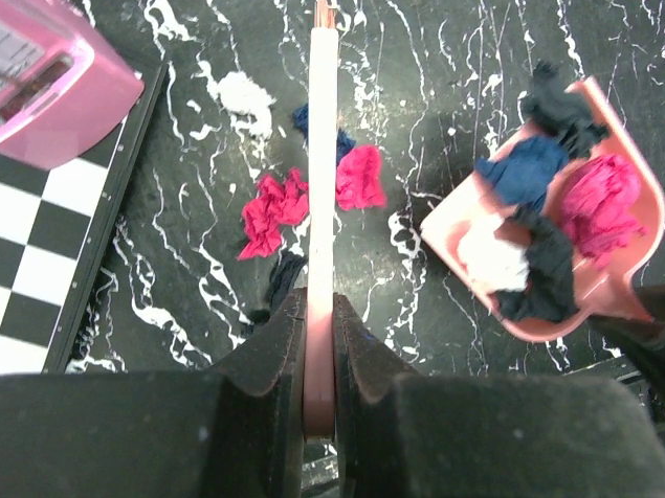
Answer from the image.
### Along the viewing direction, how far away is the dustpan at (625, 279)? I need it in mm. Return JSON.
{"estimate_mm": 280}

### From where this photo was taken, how far away is point (285, 29)? I need it in mm. Return JSON.
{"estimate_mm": 316}

### At what distance from the camera does the pink brush at (324, 155) appear? I need it in mm. Return JSON.
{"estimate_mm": 141}

### Guess how far point (395, 225) is from the lens. I need it in mm. Return JSON.
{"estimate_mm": 354}

### What's the depth of point (261, 146) in this frame? I need it in mm. Return JSON.
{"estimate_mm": 326}

### Which is farther away in this picture, point (65, 316) or the pink box at (49, 82)? Return JSON.
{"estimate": "point (65, 316)"}

